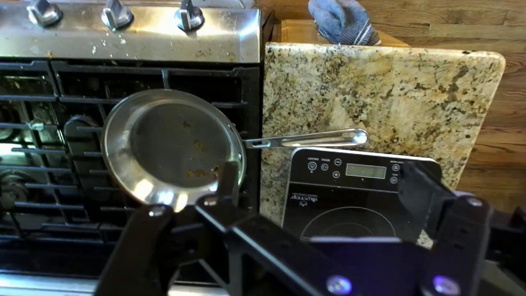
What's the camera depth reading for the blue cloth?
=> About 0.648 metres
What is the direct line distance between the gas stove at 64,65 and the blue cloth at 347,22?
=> About 0.558 metres
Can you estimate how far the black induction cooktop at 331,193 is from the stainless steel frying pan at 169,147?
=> About 0.334 metres
